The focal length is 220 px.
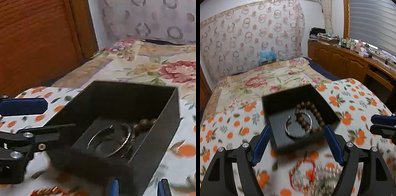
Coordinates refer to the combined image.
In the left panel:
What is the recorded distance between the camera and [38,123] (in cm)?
38.7

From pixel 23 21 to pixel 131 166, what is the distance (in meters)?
1.114

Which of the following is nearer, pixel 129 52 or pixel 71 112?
pixel 71 112

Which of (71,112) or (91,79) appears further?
(91,79)

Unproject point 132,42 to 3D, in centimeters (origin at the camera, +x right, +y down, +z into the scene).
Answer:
(22.8, -38.5, 149.0)

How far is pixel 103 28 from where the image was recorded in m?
2.415

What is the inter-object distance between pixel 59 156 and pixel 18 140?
0.353ft

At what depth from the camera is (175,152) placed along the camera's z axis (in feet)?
0.784

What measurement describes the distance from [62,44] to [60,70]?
0.157m

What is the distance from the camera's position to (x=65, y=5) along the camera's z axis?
1324 mm

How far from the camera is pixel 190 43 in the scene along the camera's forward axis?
1.970 m

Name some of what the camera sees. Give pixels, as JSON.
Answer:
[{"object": "box", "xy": [157, 119]}]

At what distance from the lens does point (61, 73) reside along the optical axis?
53.75 inches

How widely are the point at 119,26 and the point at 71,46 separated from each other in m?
1.049

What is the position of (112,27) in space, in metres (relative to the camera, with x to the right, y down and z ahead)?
(0.133, -0.782, 2.351)

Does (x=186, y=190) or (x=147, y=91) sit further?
(x=147, y=91)

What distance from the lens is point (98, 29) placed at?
2.407m

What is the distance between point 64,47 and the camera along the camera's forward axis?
1.367 meters
